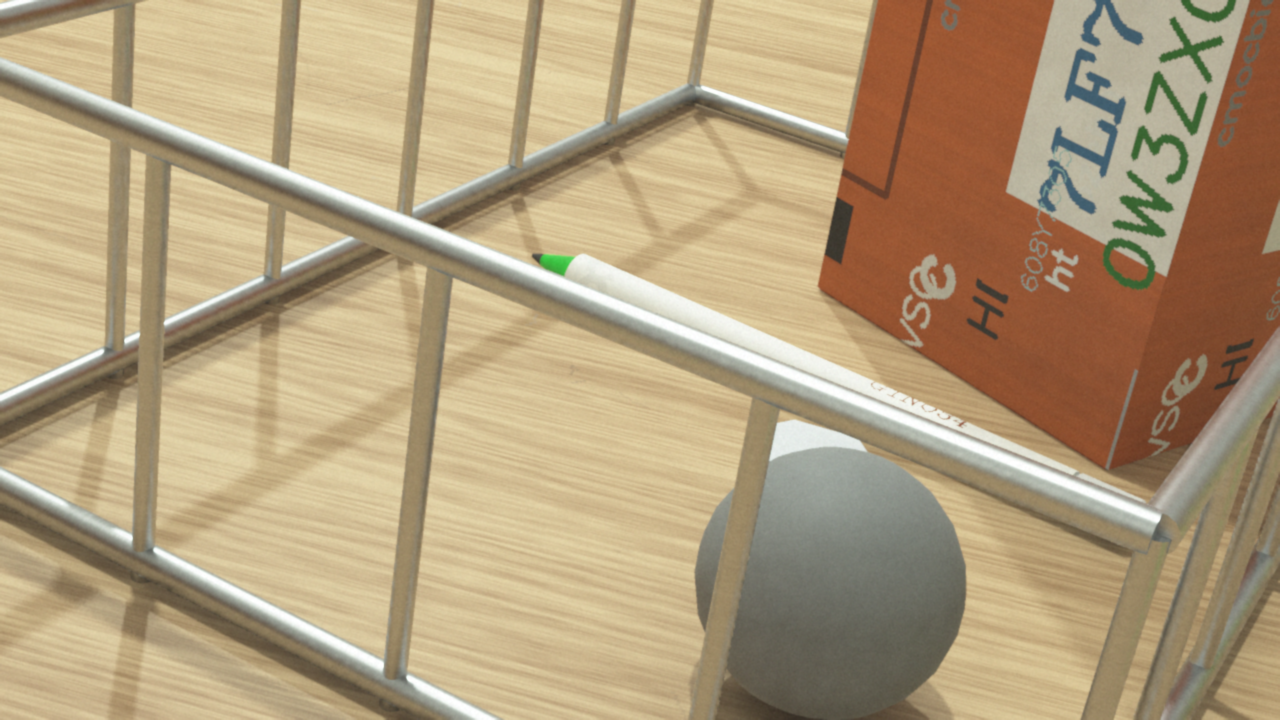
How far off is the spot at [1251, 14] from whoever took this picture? around 35.8 centimetres
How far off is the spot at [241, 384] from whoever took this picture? around 38.0 centimetres
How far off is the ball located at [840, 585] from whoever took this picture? around 28.7 centimetres
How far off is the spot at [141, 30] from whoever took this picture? around 54.9 centimetres
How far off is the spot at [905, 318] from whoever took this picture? around 43.9 centimetres
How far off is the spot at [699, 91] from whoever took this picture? around 55.8 centimetres
